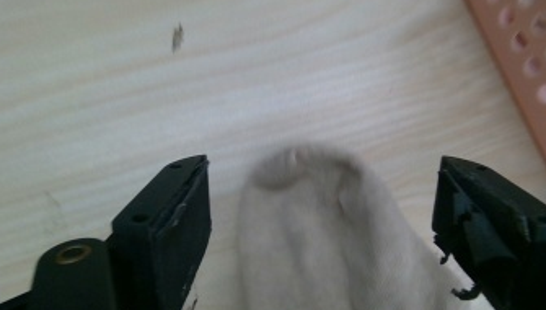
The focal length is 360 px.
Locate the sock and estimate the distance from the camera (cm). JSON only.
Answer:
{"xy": [339, 266], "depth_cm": 16.8}

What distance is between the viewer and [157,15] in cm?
20.1

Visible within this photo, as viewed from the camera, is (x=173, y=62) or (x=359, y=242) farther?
(x=173, y=62)

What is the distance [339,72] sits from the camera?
0.635 feet

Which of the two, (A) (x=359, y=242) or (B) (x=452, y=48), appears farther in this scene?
(B) (x=452, y=48)

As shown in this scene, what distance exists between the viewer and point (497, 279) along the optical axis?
0.231ft

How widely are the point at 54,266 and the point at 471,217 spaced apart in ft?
0.287

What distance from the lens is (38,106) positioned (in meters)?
0.188

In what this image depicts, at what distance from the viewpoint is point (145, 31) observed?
19.9cm

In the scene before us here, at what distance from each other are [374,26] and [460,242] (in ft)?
0.492

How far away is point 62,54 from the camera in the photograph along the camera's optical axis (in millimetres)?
195

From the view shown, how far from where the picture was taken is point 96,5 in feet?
0.665

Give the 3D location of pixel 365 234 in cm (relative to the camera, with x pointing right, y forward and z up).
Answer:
(4.6, 17.1, -3.9)

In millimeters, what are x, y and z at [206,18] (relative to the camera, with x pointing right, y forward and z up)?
(-37, 201, 76)

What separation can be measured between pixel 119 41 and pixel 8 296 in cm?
13.5

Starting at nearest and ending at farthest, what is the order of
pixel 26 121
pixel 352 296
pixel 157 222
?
1. pixel 157 222
2. pixel 352 296
3. pixel 26 121

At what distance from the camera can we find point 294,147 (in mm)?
183

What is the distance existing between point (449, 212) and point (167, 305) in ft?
0.241
